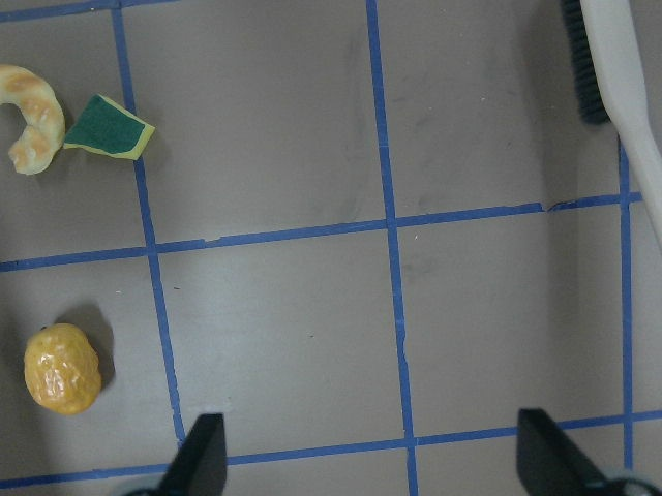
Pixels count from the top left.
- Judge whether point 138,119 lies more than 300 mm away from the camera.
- Yes.
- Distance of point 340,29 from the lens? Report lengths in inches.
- Point 340,29 lies at roughly 18.0 in from the camera.
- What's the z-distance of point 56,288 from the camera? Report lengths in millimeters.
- The estimated depth of point 56,288 from the camera is 492 mm.
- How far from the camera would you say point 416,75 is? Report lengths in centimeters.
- Point 416,75 has a depth from the camera of 46.5 cm.
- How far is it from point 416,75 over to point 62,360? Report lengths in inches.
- The distance from point 416,75 to point 62,360 is 17.2 in.
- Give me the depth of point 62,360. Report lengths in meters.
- The distance between the lens and point 62,360 is 0.455 m.
